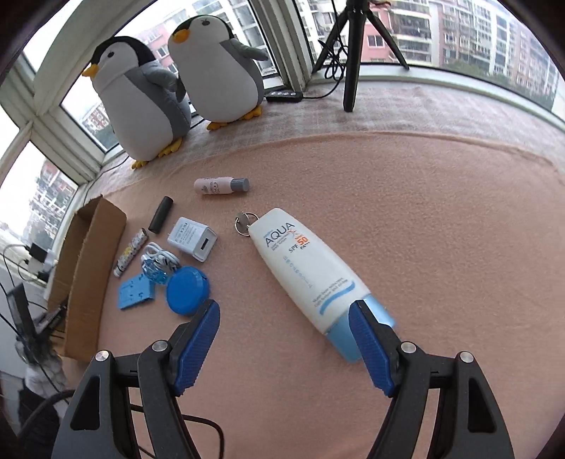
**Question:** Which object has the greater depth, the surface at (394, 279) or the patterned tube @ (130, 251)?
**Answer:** The patterned tube @ (130, 251).

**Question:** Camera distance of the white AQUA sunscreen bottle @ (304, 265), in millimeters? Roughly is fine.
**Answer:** 151 millimeters.

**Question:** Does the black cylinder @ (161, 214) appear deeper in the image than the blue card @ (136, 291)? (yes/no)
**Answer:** Yes.

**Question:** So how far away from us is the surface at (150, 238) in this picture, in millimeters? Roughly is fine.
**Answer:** 262 millimeters.

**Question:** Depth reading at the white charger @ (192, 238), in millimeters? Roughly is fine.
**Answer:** 205 millimeters.

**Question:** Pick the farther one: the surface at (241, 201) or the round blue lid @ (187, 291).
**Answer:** The surface at (241, 201).

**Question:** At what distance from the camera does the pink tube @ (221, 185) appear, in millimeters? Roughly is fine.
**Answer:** 235 millimeters.

